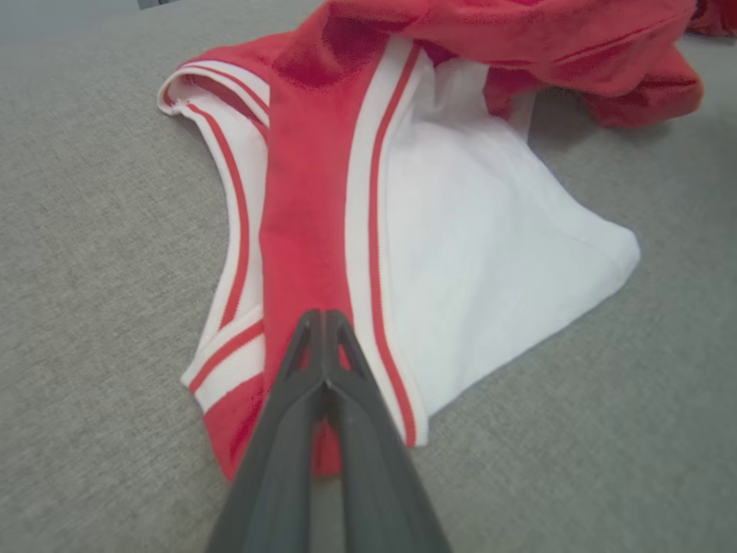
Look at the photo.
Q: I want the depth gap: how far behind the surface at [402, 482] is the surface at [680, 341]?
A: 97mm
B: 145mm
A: A: 97mm
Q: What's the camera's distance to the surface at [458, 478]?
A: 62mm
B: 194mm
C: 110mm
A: C: 110mm
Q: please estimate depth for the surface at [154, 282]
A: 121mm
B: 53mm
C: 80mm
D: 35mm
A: A: 121mm
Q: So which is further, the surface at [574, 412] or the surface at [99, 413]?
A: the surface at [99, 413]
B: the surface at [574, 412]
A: B: the surface at [574, 412]
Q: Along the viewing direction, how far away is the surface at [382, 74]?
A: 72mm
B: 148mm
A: B: 148mm
